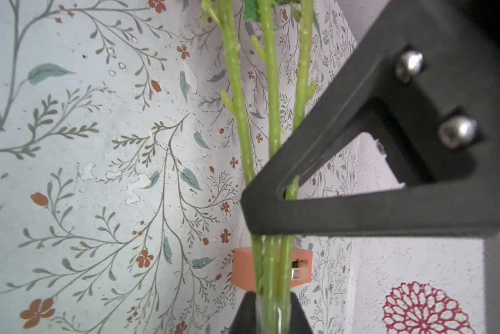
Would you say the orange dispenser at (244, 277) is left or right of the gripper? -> left
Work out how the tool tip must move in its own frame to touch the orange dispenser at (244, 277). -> 3.5 cm left, 13.2 cm down and 13.0 cm forward
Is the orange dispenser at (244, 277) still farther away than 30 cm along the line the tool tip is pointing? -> No
